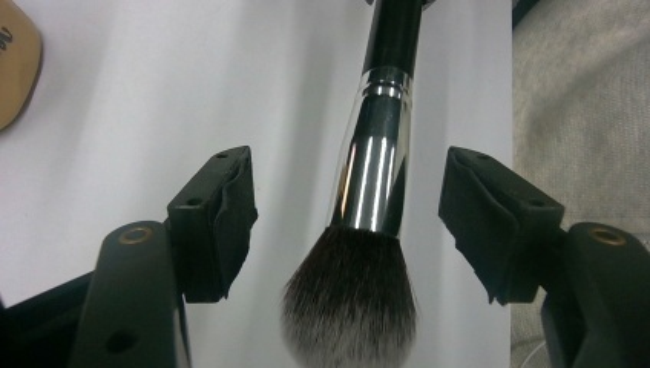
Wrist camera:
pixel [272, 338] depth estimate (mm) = 169
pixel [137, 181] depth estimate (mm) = 184
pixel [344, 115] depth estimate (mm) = 198
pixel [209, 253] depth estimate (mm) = 77
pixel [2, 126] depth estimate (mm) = 179
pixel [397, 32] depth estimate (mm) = 107
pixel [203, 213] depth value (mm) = 73
